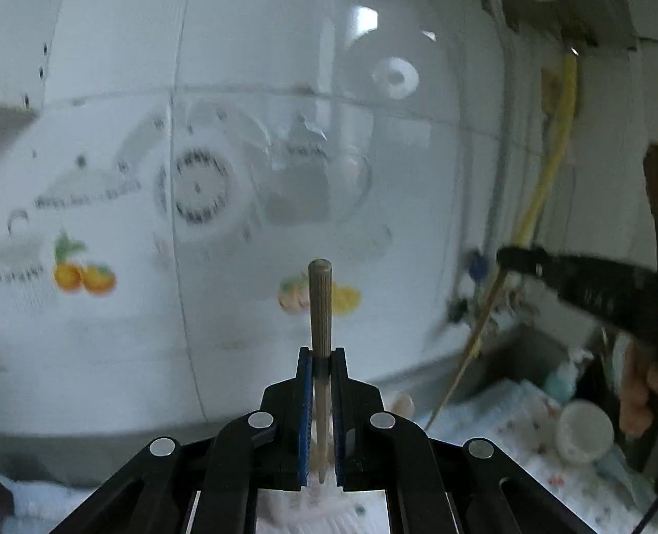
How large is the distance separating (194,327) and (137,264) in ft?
0.281

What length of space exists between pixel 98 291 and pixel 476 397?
2.104 ft

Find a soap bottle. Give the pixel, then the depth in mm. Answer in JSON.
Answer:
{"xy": [561, 382], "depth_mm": 452}

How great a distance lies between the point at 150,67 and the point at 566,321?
2.498 feet

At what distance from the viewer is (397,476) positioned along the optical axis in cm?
6.0

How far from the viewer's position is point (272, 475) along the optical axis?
0.064 m

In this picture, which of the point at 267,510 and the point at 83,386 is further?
the point at 267,510

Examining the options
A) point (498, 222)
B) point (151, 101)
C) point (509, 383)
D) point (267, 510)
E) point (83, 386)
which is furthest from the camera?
point (509, 383)

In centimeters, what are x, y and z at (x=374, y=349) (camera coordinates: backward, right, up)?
(-41.5, 6.1, -11.0)

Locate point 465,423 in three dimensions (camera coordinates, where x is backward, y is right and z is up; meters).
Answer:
(-0.486, 0.247, -0.278)

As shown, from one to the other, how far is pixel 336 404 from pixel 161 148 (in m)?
0.239

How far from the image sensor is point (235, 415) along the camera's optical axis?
35.2 centimetres

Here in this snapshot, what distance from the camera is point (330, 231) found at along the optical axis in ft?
1.065

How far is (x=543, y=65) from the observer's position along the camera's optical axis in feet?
1.289

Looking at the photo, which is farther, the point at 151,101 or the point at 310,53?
the point at 310,53

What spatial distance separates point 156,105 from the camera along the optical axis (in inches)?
8.25

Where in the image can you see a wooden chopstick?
(319, 305)

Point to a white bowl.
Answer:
(585, 431)

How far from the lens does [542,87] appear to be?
40.5cm

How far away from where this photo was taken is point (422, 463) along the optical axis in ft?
0.206
